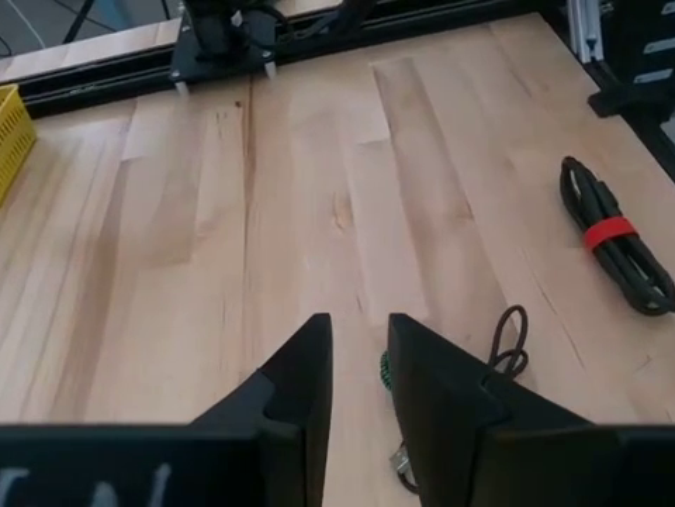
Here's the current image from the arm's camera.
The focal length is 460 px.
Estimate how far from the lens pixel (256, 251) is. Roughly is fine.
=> 37 cm
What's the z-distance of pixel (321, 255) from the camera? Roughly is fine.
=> 36 cm
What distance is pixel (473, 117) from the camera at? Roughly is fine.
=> 43 cm
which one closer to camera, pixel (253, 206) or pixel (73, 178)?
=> pixel (253, 206)
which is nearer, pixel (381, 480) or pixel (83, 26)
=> pixel (381, 480)
